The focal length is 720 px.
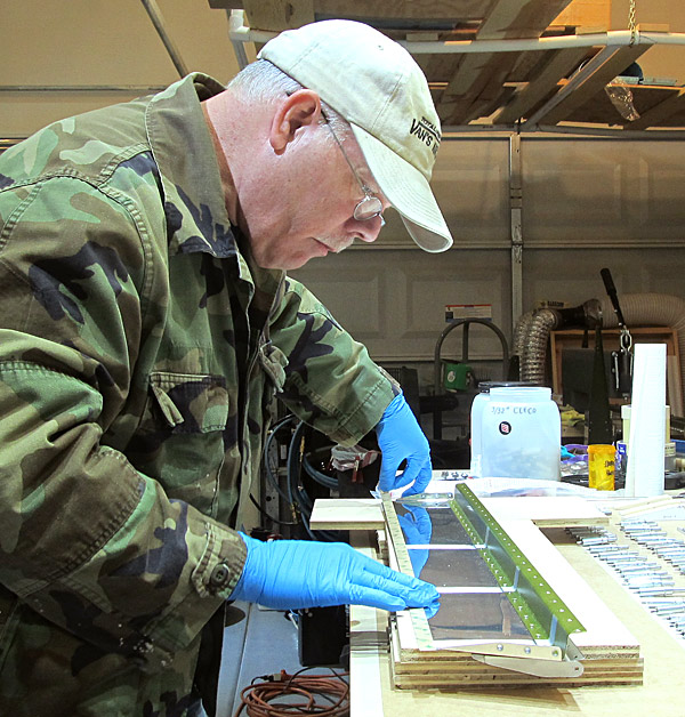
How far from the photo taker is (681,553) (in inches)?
54.1

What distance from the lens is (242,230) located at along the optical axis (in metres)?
1.19

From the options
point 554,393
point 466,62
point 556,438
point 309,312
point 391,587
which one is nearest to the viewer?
point 391,587

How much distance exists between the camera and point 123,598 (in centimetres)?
86

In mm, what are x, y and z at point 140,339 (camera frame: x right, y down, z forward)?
(-274, -26, 977)

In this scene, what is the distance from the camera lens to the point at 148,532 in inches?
34.1

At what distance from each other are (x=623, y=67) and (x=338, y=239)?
9.22ft

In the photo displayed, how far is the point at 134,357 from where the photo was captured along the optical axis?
95 centimetres

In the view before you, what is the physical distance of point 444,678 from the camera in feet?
2.90

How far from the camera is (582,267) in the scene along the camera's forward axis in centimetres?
520

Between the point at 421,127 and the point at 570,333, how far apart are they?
3.87 meters

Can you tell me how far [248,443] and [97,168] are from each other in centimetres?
53

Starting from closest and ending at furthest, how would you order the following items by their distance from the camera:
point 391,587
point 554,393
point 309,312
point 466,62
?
point 391,587 < point 309,312 < point 466,62 < point 554,393

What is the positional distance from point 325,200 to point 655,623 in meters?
0.82

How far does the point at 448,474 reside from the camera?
6.91ft

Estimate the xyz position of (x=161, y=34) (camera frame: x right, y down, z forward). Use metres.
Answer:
(-0.97, -1.73, 3.83)

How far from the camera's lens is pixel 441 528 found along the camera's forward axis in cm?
142

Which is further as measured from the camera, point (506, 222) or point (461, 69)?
point (506, 222)

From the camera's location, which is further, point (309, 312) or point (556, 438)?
point (556, 438)

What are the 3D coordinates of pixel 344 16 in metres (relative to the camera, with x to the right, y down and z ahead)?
(0.01, -1.35, 2.83)

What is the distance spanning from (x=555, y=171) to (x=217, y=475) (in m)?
4.71

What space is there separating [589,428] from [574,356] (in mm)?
587

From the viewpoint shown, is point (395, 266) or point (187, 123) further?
point (395, 266)
